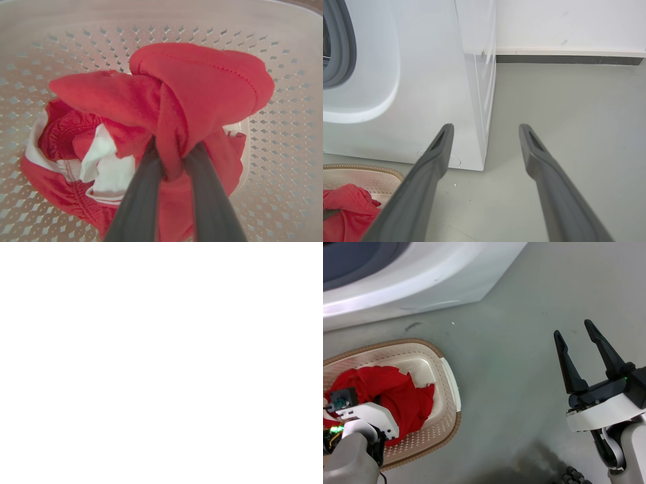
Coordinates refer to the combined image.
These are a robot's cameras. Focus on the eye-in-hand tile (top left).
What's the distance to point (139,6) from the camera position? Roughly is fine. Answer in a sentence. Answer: It's about 0.11 meters away.
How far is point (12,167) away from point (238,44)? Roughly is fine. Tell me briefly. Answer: Roughly 0.23 meters in a straight line.
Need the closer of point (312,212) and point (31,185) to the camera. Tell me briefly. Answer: Should be point (312,212).
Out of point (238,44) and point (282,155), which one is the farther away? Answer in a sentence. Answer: It's point (282,155).
